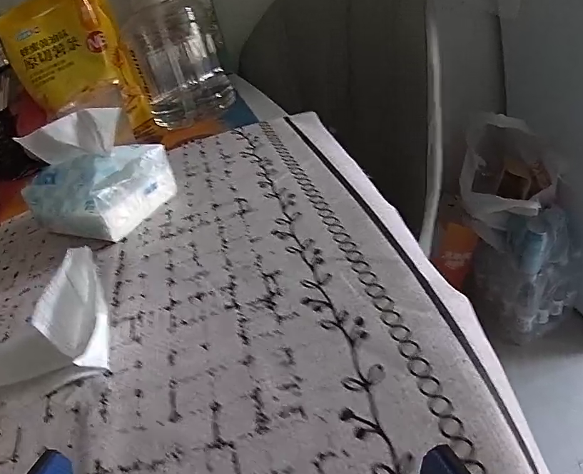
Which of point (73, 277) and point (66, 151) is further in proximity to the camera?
point (66, 151)

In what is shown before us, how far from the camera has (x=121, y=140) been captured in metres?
0.529

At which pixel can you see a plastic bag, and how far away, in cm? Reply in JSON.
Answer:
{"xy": [509, 178], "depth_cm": 102.7}

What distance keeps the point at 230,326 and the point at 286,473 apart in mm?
99

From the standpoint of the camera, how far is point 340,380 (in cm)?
19.7

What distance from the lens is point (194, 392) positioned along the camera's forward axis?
20.6cm

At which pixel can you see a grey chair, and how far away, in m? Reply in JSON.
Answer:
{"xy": [352, 56], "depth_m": 0.809}

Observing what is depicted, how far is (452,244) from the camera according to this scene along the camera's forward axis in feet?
3.614

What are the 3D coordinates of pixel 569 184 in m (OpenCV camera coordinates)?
(0.726, -0.173, 0.983)

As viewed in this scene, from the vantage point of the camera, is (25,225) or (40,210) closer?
(40,210)

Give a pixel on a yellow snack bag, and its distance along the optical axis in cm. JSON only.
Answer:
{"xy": [66, 43], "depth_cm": 58.4}

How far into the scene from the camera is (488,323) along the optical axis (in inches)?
43.98

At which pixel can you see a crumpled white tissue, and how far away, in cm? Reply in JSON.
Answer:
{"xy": [66, 327], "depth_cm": 19.1}

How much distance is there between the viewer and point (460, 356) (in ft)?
0.640

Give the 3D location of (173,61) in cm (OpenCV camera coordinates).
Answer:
(-15.8, -25.6, 57.6)

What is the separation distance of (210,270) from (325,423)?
0.478 feet

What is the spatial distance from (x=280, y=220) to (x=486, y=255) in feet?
3.031

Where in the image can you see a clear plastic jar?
(180,56)

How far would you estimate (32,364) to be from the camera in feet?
0.765

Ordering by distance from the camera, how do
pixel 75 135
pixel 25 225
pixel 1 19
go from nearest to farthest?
1. pixel 75 135
2. pixel 25 225
3. pixel 1 19

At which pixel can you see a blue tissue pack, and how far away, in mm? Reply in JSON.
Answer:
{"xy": [101, 191], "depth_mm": 340}

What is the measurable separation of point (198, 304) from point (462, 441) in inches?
6.84

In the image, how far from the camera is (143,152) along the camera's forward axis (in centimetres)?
37.3
